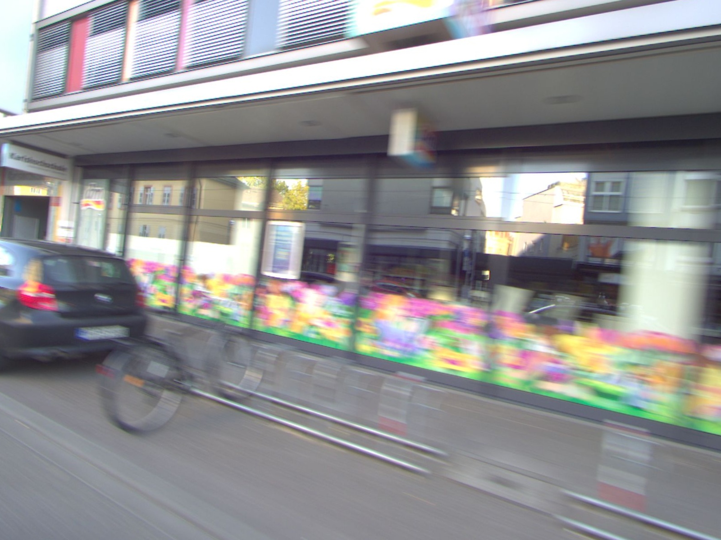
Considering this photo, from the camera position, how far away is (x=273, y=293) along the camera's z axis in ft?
25.5

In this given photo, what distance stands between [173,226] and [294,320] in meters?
6.39

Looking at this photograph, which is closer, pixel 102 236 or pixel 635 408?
pixel 635 408

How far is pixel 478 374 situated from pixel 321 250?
42.0 ft

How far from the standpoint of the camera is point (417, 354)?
6.39 m

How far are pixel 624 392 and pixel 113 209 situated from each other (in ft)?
35.9

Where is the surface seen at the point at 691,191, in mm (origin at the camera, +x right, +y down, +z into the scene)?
(3662, -841, 5022)

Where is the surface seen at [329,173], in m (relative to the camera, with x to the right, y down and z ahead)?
(-0.51, -1.53, 7.35)

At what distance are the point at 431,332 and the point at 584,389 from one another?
200 cm

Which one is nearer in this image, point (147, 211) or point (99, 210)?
point (147, 211)

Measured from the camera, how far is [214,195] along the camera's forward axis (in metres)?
11.4

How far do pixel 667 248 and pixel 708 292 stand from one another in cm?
62

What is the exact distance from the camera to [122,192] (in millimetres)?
10772

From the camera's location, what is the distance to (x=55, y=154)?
10.9 meters

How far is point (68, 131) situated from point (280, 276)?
515cm

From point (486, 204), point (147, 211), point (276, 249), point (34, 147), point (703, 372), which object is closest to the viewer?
point (703, 372)

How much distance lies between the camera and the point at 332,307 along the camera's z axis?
23.4ft

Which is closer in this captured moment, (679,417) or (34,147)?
(679,417)

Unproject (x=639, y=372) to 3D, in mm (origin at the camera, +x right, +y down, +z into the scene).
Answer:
(3143, 1121, 5048)

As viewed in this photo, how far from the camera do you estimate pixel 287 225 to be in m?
7.77

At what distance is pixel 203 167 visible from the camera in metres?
8.86

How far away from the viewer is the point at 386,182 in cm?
761

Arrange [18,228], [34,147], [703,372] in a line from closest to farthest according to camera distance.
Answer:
[703,372]
[34,147]
[18,228]
